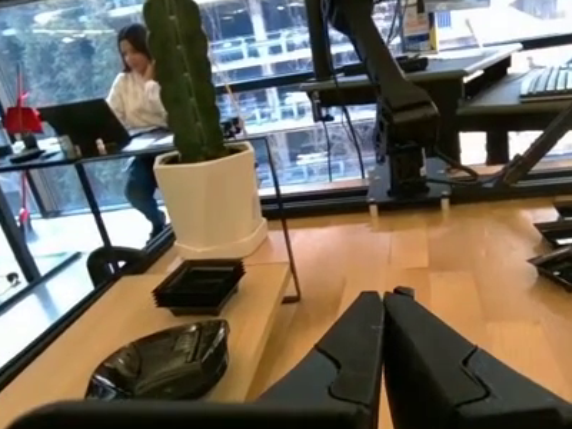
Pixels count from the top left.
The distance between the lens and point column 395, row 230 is sixty-five centimetres.
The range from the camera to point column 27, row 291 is two hundred eighty-seven centimetres.
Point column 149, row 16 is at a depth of fifty-seven centimetres.
